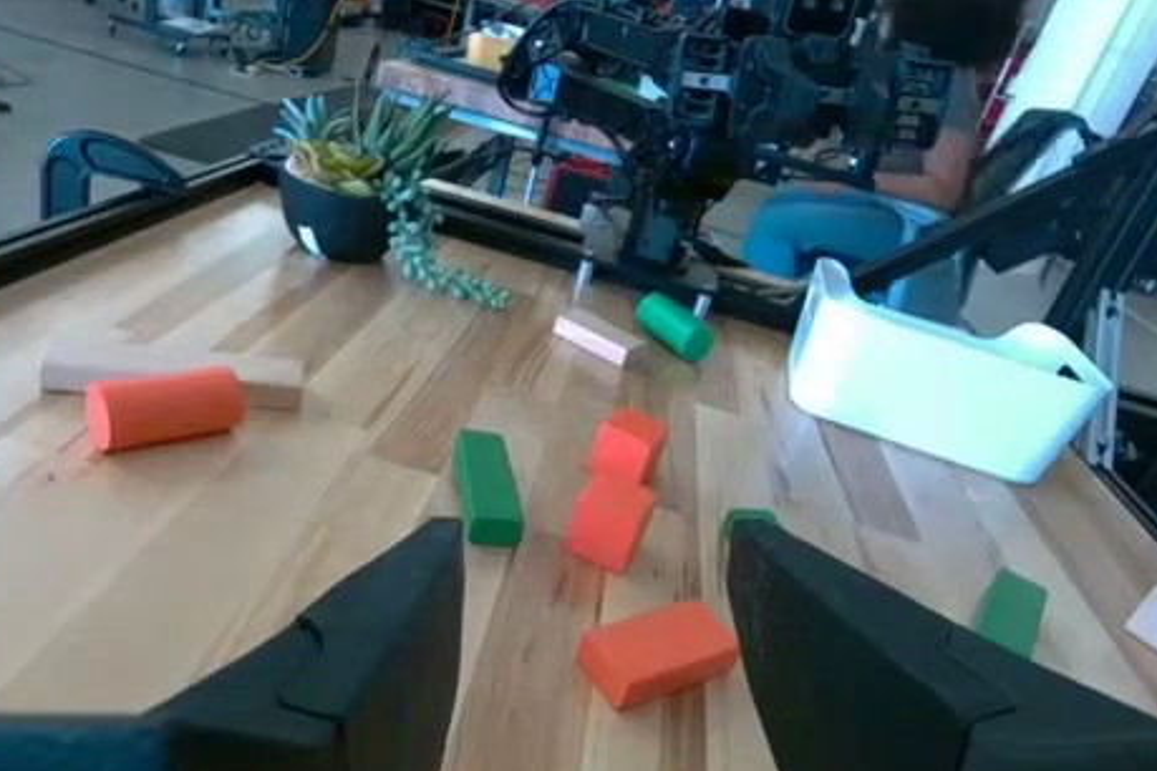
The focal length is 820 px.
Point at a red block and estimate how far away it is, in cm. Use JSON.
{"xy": [669, 648], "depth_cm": 31.4}
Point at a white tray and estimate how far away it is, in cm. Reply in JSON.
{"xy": [966, 396], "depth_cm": 54.5}
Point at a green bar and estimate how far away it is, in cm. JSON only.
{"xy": [490, 500], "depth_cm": 37.4}
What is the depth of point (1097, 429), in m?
0.65
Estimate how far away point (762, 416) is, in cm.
56.5
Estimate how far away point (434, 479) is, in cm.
40.1
